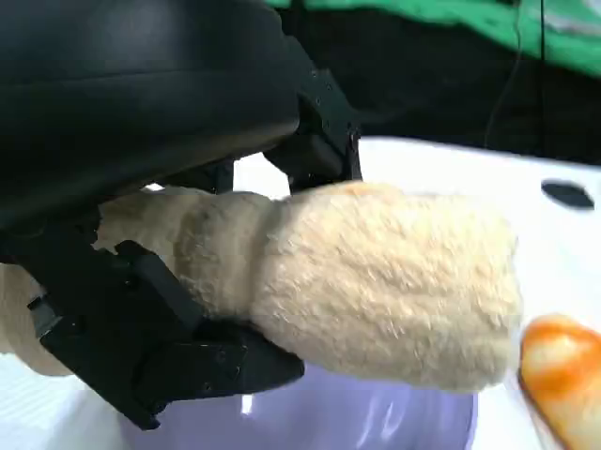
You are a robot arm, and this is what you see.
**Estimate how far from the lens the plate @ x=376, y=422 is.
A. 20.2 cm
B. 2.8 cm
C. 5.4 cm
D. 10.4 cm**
A. 20.2 cm

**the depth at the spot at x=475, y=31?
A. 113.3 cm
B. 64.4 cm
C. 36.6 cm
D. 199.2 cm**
B. 64.4 cm

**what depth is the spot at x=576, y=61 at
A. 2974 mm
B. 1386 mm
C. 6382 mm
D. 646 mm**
D. 646 mm

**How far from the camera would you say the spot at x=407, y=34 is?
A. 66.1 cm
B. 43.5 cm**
A. 66.1 cm

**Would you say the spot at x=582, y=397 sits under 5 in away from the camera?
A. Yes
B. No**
B. No

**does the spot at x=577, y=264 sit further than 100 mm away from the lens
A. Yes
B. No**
A. Yes

